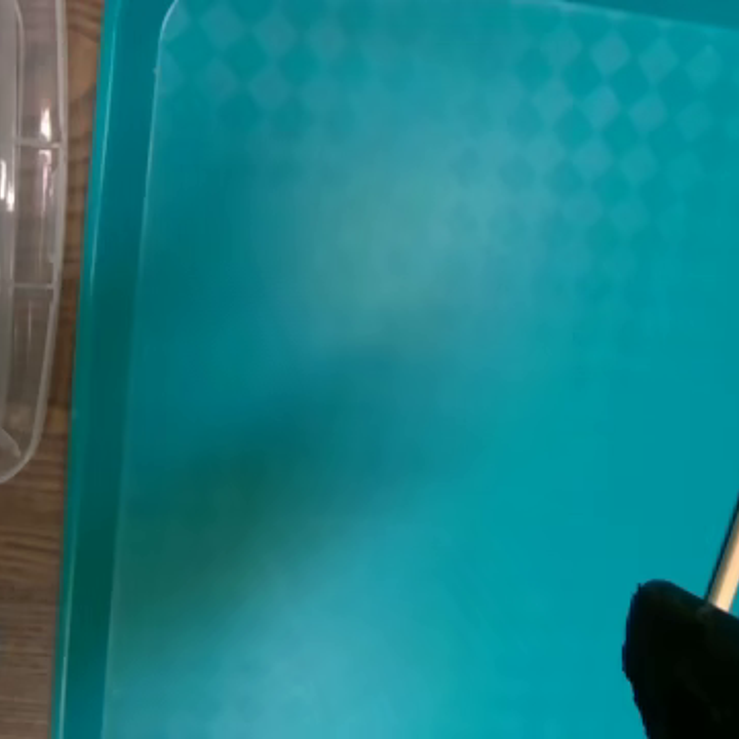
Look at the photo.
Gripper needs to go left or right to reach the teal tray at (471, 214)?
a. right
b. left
a.
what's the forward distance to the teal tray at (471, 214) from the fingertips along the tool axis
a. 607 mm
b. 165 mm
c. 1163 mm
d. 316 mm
b.
